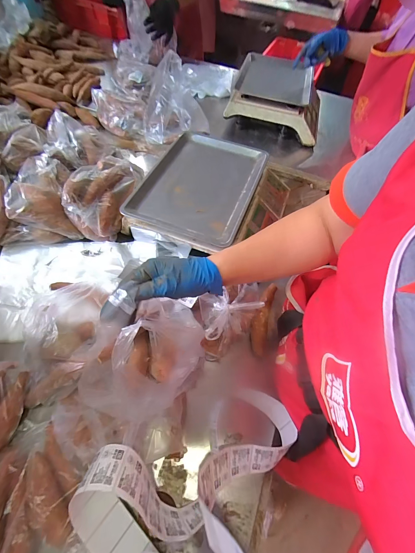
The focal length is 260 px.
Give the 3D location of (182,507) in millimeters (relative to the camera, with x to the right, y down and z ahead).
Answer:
(-35, 320, 374)

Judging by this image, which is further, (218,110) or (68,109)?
(218,110)

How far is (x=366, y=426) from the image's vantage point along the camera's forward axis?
0.627 feet

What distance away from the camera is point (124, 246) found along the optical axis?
0.61 meters

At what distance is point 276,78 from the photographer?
88.4 centimetres

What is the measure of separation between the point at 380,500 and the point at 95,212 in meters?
0.59

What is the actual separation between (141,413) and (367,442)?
0.851 feet

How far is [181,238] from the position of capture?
0.55 metres

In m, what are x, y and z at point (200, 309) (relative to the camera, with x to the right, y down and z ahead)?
(-0.012, 0.058, 0.482)

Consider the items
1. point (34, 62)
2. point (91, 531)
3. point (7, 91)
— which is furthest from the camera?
point (34, 62)

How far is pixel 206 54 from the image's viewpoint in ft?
7.12

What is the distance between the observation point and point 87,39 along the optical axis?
1.20 meters

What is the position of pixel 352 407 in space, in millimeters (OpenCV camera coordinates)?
(113, 101, 206)

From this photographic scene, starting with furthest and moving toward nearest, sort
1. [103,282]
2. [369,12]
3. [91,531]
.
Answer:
[369,12] → [103,282] → [91,531]

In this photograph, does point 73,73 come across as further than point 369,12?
No

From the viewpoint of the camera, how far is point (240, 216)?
552 mm

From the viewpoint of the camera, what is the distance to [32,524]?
0.33 meters

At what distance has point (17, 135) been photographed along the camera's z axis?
57.9 centimetres

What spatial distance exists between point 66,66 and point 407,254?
4.288 ft

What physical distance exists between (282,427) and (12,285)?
0.58 m

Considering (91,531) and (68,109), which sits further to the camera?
(68,109)

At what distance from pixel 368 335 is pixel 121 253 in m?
0.51

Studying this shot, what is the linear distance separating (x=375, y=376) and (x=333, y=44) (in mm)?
1052
